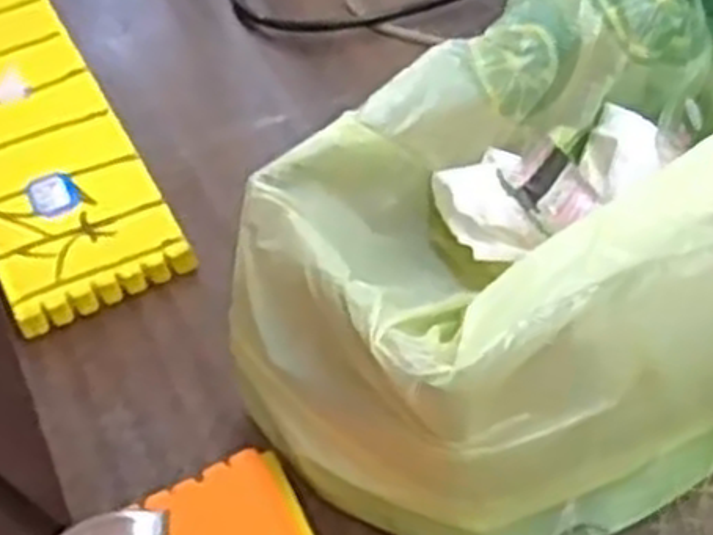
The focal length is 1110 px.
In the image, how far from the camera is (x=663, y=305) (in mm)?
356

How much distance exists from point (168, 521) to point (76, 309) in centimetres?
14.3

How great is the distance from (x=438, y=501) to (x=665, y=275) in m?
0.112

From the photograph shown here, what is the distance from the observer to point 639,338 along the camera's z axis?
36.1cm

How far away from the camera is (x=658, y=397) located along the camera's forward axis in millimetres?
386

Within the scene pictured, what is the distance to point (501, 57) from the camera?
0.452m

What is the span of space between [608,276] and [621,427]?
0.217ft

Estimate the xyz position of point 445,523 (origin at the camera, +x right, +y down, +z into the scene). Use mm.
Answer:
(32, 90, 391)

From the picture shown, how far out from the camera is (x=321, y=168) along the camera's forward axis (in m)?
0.429

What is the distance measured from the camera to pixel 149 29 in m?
0.701

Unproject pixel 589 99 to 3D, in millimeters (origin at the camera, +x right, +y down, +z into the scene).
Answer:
(102, -74, 477)

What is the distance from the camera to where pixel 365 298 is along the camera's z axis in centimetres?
36.6

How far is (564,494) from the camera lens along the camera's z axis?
39.5cm

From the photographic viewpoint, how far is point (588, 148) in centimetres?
48.9

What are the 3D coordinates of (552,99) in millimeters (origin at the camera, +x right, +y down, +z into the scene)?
(84, -72, 469)

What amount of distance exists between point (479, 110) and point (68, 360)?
0.709ft

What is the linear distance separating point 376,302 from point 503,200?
9.1cm
